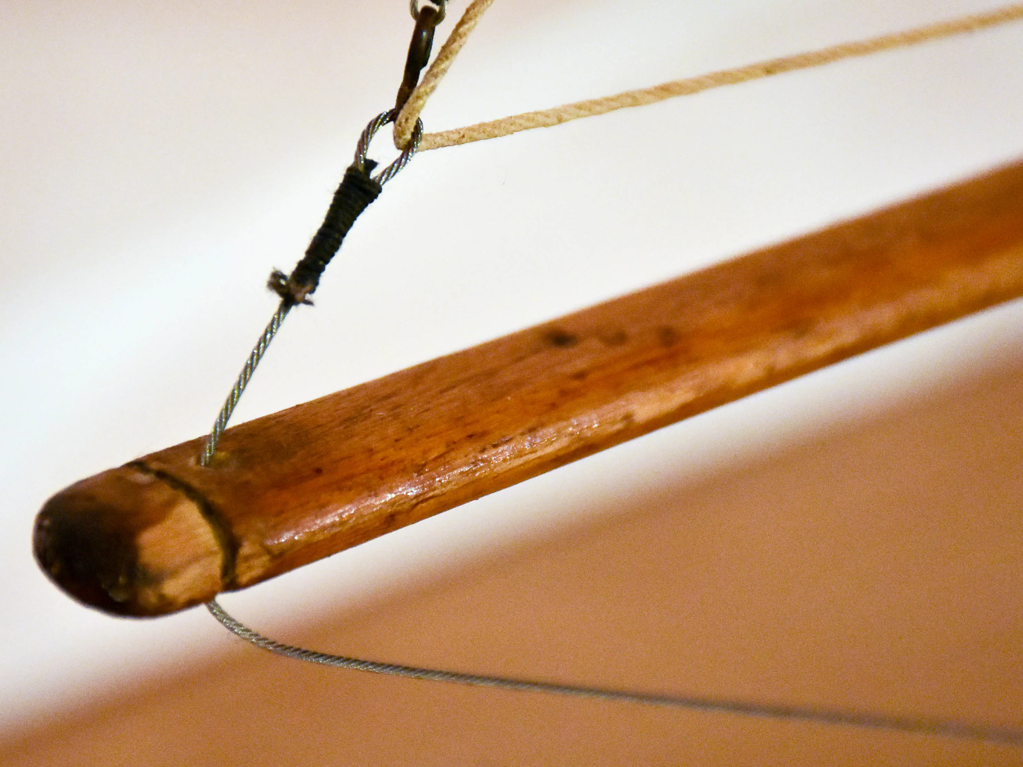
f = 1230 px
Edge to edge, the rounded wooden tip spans 2.3 cm.
